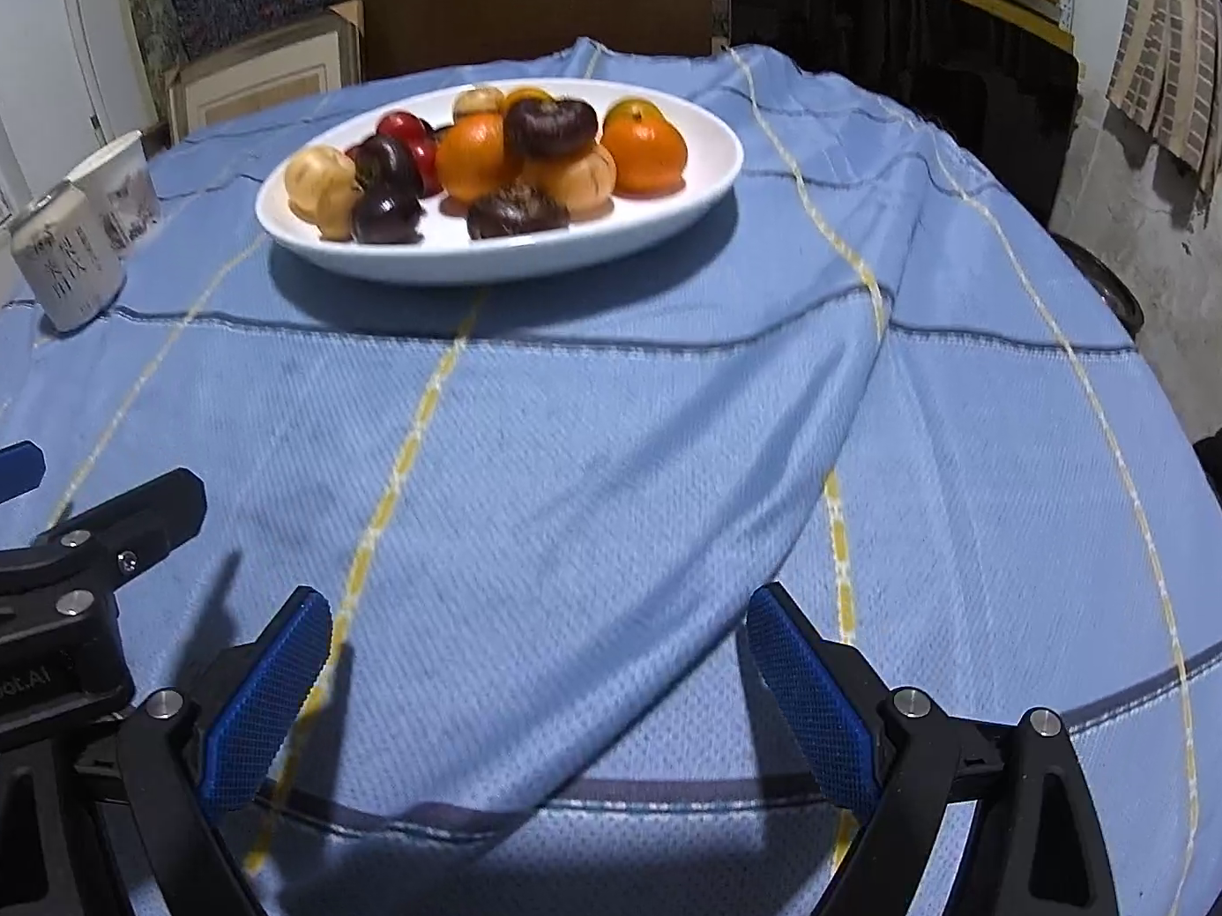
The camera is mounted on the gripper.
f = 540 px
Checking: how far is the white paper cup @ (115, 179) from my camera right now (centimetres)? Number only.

26.4

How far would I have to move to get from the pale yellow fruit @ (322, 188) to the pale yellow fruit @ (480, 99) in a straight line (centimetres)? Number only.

12.2

